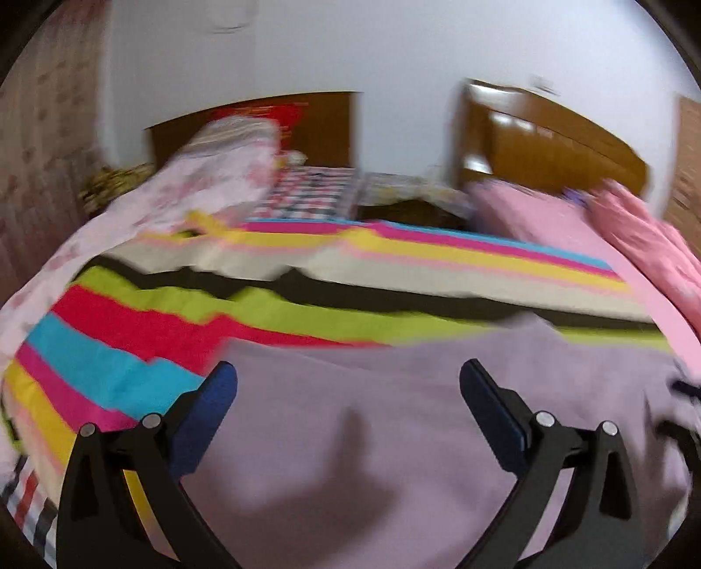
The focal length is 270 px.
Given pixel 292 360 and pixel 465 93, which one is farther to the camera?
pixel 465 93

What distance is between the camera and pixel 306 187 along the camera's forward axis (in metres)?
1.161

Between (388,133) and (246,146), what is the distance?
2.620 feet

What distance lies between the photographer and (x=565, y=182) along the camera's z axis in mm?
1166

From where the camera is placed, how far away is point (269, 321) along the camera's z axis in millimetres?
258

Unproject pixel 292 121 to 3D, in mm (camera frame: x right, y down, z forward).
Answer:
(-298, -894, 1229)

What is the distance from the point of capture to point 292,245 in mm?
380

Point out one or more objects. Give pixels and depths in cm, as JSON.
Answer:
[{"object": "striped bed cover", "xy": [175, 319], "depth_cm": 24.1}, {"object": "floral quilt", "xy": [206, 184], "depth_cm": 97.0}]

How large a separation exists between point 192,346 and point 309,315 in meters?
0.120

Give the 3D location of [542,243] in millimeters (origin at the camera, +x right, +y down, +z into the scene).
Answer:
(627, -149, 708)

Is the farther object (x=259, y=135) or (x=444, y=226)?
(x=444, y=226)

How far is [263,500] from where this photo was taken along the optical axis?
0.416 ft

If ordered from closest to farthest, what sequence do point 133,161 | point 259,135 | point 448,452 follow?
1. point 448,452
2. point 259,135
3. point 133,161

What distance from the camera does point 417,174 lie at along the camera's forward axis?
148.3 centimetres

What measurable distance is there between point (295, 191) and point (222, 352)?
103.1cm

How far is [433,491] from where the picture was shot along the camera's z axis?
0.135m

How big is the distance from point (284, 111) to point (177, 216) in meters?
0.853

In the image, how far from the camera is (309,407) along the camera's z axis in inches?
7.39
